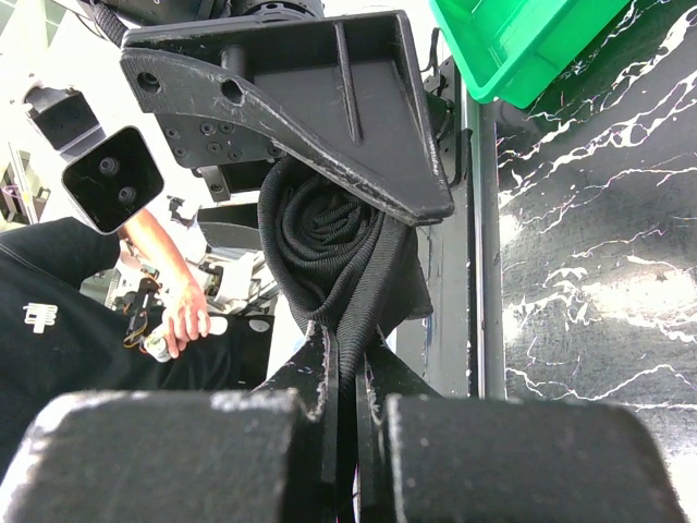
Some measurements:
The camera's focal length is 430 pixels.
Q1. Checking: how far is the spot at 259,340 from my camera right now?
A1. Looks like 111.0 cm.

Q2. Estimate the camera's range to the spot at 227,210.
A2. That's 21.1 cm.

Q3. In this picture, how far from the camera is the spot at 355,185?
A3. Depth: 12.6 cm.

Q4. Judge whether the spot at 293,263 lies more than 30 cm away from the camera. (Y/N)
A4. N

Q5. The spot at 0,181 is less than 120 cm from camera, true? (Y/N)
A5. N

